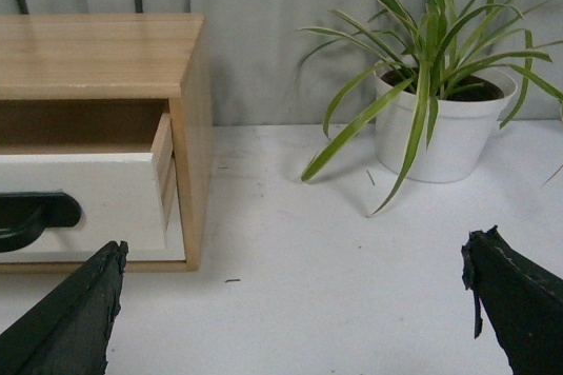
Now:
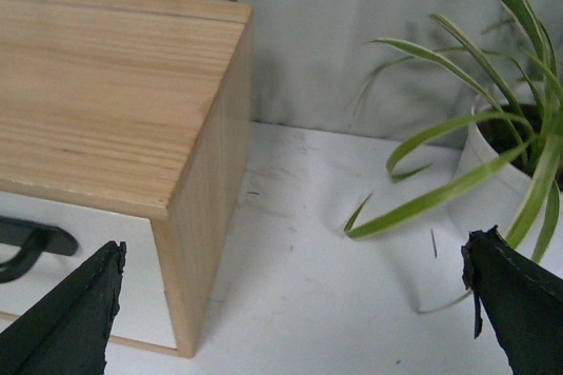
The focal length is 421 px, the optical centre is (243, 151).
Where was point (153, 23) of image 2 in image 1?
[134, 25]
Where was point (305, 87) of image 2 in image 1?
[250, 83]
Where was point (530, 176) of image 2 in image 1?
[415, 94]
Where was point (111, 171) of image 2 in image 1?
[136, 75]
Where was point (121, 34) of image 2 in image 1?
[114, 30]
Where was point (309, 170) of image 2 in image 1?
[265, 148]
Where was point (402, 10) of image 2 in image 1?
[309, 9]
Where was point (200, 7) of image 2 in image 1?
[165, 18]
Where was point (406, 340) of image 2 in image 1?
[363, 236]
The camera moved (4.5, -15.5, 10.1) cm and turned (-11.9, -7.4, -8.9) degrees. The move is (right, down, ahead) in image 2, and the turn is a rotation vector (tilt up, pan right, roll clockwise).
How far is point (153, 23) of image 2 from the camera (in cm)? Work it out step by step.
Match in image 1: (134, 25)
Lens distortion: small
Without the rotation = (134, 25) rotated by (11.9, 7.4, 8.9) degrees = (212, -86)
Disparity in y = -86 - 23 = -109 px
Pixels from centre = -86 - 151 = -237 px
Depth = (focal length × move down - pixels from centre × move ahead) / disparity = (421 × (-15.5) - (-237) × 10.1) / (-109) = (-6525.5 - (-2393.7)) / (-109) = -4131.8 / (-109) = 37.9 cm
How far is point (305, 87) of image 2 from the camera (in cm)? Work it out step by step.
Match in image 1: (250, 83)
Lens distortion: small
Without the rotation = (250, 83) rotated by (11.9, 7.4, 8.9) degrees = (325, -6)
Disparity in y = -6 - 87 = -93 px
Pixels from centre = -6 - 151 = -157 px
Depth = (focal length × move down - pixels from centre × move ahead) / disparity = (421 × (-15.5) - (-157) × 10.1) / (-93) = (-6525.5 - (-1585.7)) / (-93) = -4939.8 / (-93) = 53.1 cm
